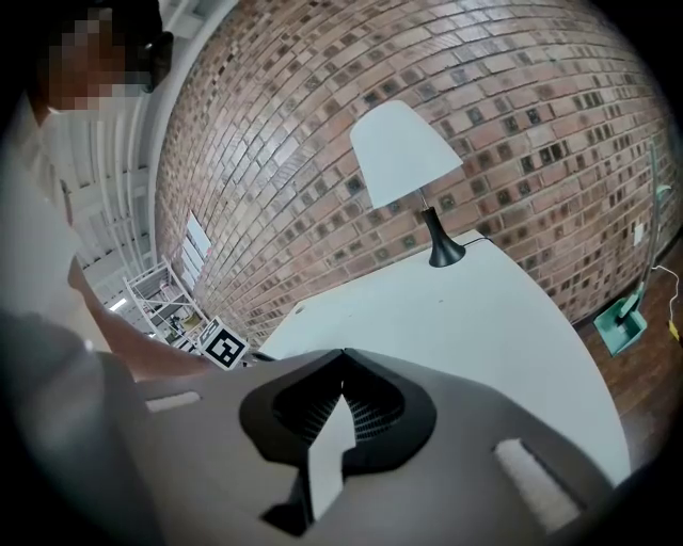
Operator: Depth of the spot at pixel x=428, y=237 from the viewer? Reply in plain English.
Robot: The range from the camera to the spot at pixel x=428, y=237 is 46.3 cm.
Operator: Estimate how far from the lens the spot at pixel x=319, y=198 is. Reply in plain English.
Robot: The camera sees the spot at pixel x=319, y=198 at a depth of 52.7 cm.
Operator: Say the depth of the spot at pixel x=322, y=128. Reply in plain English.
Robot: The spot at pixel x=322, y=128 is at a depth of 40.5 cm.
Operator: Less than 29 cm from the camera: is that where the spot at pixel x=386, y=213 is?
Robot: no
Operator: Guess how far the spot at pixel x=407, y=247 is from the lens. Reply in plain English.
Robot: The distance from the camera to the spot at pixel x=407, y=247 is 50.3 cm.
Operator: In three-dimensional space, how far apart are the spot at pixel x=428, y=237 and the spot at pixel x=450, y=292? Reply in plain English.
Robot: As the crow flies, the spot at pixel x=428, y=237 to the spot at pixel x=450, y=292 is 25.2 cm.
